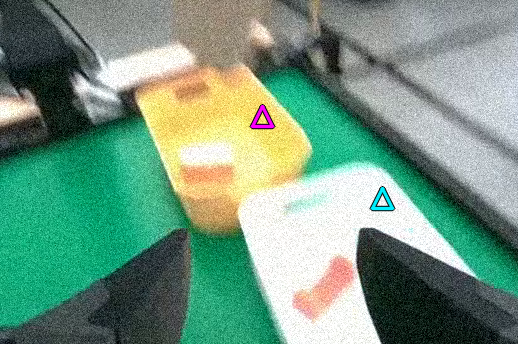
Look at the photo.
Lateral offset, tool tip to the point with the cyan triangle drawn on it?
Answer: About 0.120 metres right, I think.
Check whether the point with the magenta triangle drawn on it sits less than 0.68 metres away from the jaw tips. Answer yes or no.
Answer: yes
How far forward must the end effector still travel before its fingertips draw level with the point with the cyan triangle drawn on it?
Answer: Approximately 0.233 metres.
